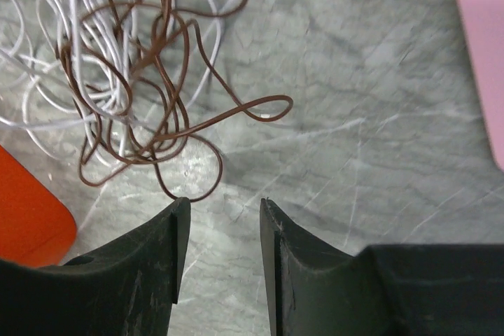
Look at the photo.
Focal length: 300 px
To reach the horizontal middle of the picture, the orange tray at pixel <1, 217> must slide right.
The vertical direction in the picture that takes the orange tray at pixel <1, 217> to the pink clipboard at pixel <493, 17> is up.
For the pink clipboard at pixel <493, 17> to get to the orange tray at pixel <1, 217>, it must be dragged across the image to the left.
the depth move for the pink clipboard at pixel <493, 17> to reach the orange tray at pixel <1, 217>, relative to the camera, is farther
